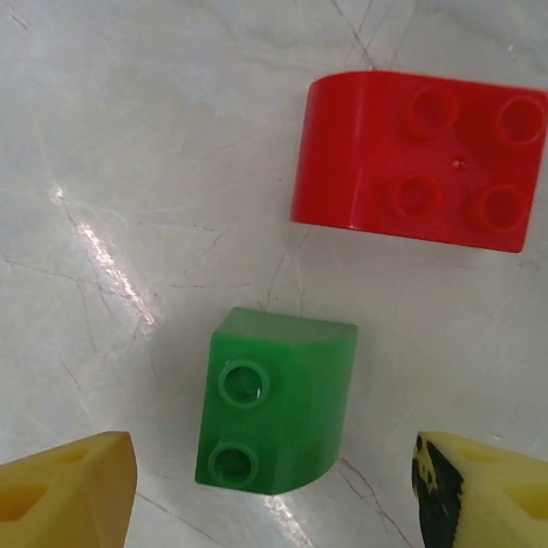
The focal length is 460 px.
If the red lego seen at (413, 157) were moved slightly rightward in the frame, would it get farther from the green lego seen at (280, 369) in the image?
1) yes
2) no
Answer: 1) yes
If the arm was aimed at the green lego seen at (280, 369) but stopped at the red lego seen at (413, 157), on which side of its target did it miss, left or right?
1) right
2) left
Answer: 1) right
